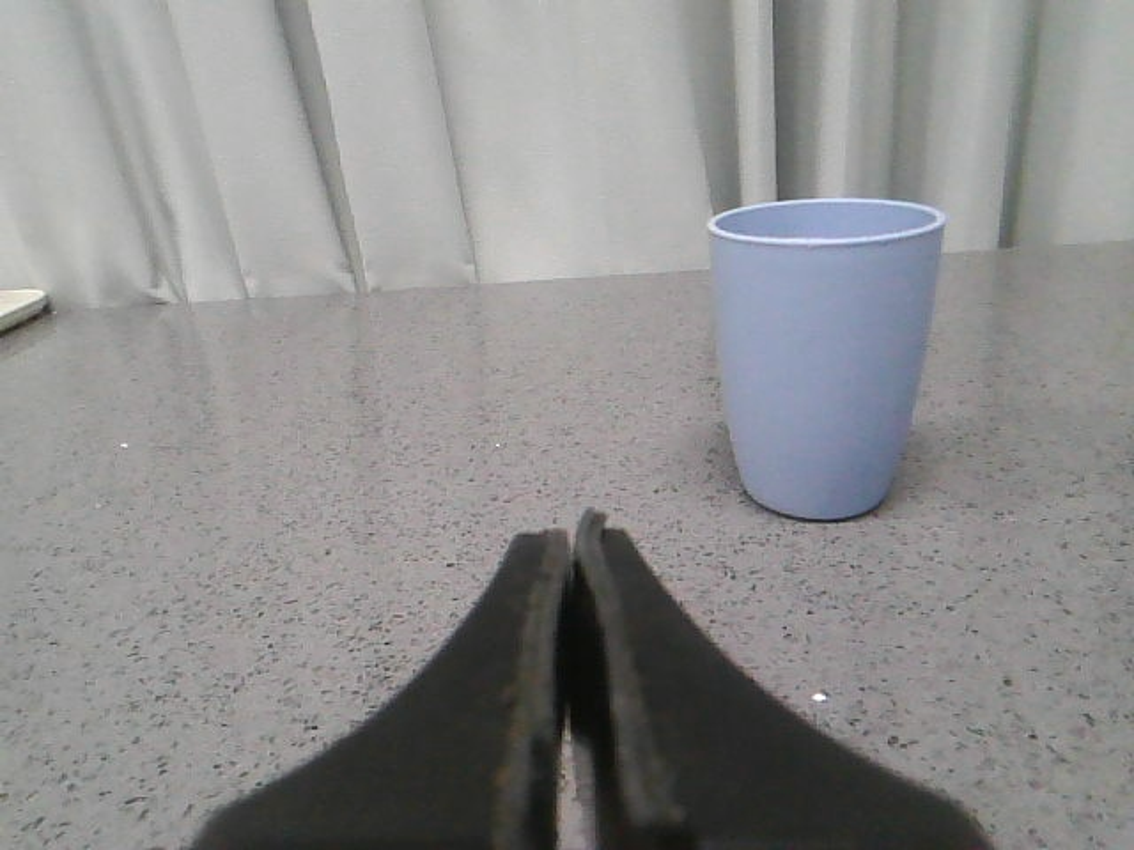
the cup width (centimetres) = 6.8
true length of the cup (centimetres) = 12.1
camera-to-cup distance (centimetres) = 26.8
